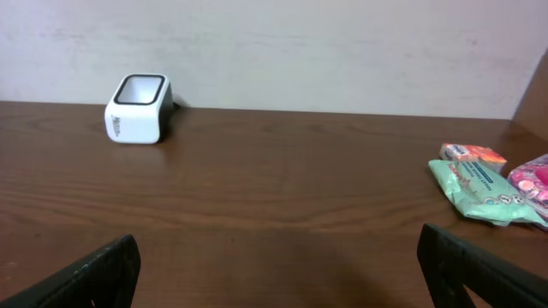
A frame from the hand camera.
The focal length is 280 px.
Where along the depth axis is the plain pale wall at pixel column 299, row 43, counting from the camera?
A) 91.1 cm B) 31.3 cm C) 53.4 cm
C

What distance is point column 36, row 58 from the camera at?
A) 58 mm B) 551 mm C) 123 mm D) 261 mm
B

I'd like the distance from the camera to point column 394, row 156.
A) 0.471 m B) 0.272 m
A

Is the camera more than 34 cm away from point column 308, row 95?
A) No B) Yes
B

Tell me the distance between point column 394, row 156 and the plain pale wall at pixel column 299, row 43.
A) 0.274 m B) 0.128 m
A

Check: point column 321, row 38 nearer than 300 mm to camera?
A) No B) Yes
A

